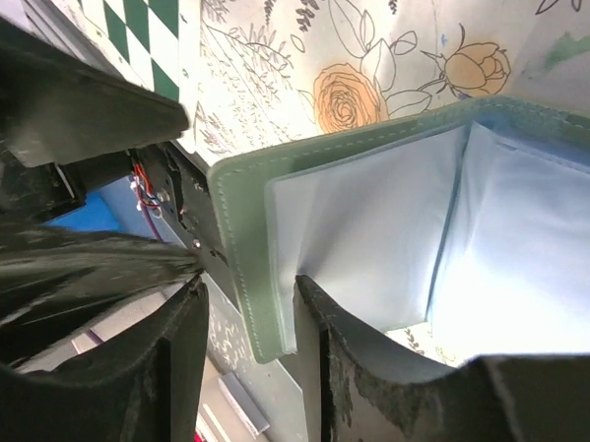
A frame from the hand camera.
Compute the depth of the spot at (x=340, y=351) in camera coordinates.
8.0 cm

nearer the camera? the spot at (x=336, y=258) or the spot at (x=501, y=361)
the spot at (x=501, y=361)

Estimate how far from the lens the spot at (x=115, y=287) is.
13.0 cm

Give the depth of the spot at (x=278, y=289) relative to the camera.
14.6 cm

